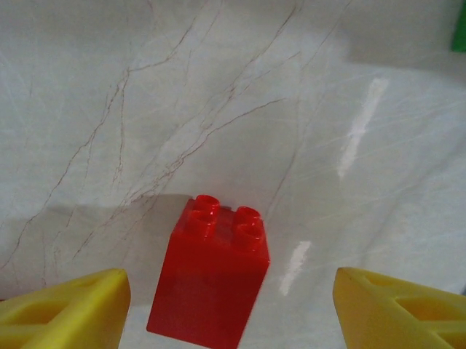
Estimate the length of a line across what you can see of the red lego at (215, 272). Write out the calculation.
Actual size ≈ 3.0 cm
Edge pixels: (165, 259), (260, 285)
Apparent size = √((260 - 165)² + (285 - 259)²) = 98 px
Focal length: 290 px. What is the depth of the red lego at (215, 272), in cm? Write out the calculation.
Distance = focal length · actual size / apparent size = 290 · 3.0 / 98 = 8.9 cm
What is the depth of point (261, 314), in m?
0.13
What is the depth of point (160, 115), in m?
0.11
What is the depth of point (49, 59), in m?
0.10
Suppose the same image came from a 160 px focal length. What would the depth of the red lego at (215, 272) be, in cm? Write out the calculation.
Distance = focal length · actual size / apparent size = 160 · 3.0 / 98 = 4.9 cm
